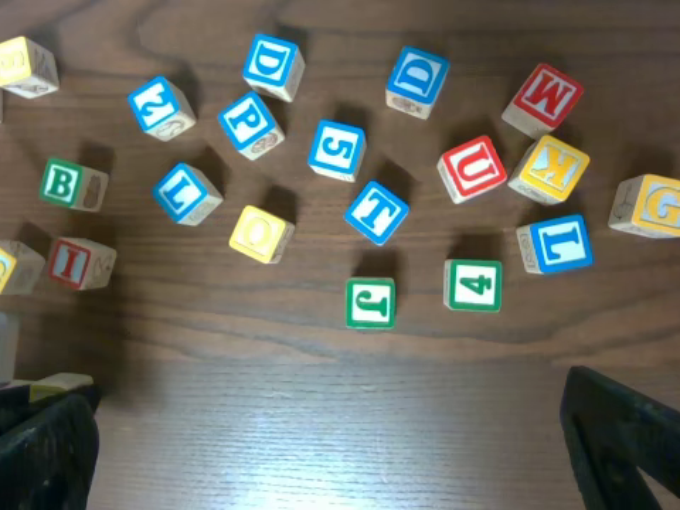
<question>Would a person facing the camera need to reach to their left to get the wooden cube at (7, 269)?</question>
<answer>no</answer>
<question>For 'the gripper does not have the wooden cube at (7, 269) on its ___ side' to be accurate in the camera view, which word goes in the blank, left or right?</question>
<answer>right</answer>
